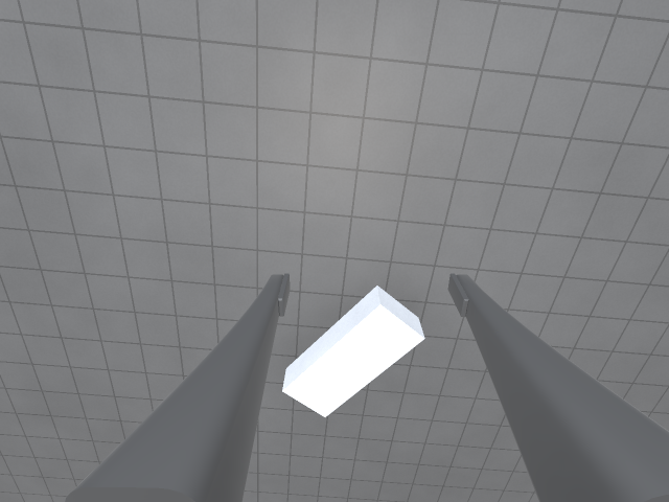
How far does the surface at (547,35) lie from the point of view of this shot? 5.3 inches
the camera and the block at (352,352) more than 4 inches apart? yes
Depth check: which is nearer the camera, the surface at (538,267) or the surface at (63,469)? the surface at (538,267)
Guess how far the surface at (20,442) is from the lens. 9.4 inches
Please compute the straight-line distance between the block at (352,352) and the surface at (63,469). 8.9 inches
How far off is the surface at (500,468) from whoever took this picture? 9.6 inches
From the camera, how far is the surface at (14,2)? 5.2 inches
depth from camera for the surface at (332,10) 5.2 inches
